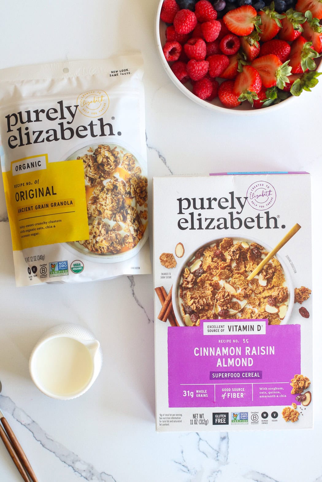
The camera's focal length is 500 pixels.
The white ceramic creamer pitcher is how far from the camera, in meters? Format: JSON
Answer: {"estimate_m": 0.540}
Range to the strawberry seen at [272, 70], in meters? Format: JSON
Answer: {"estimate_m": 0.512}
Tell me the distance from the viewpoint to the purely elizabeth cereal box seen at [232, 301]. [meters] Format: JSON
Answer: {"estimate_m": 0.524}
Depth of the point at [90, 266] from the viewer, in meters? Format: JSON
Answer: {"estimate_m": 0.534}
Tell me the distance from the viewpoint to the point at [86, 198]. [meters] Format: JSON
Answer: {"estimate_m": 0.530}
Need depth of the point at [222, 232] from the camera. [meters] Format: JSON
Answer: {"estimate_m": 0.526}
